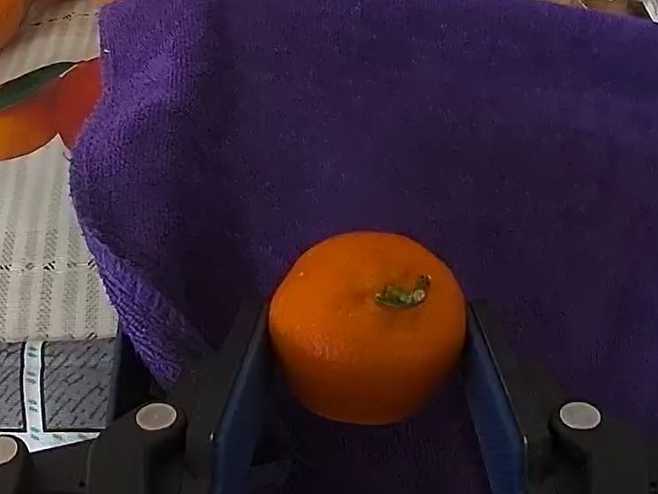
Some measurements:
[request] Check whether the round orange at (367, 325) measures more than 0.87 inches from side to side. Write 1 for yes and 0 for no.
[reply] 1
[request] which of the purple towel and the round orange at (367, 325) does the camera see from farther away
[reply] the purple towel
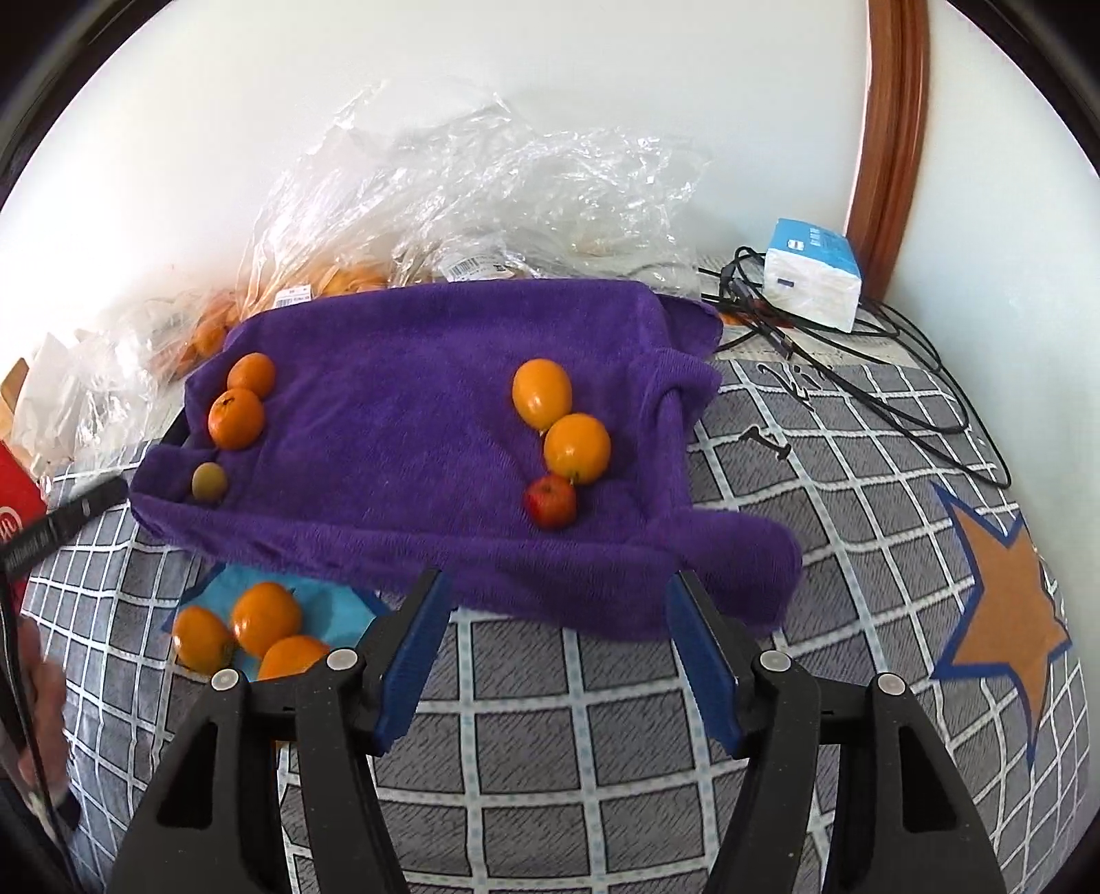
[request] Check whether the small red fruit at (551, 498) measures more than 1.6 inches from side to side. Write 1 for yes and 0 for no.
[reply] 0
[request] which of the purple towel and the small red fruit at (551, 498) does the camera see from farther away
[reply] the purple towel
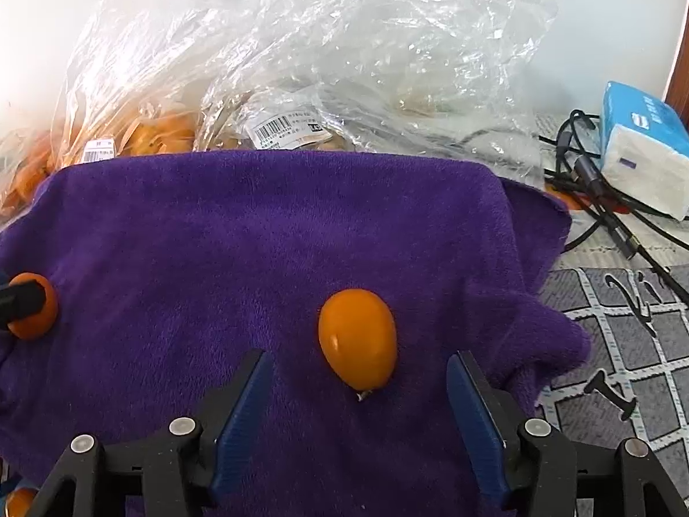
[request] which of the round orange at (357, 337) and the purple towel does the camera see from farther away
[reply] the purple towel
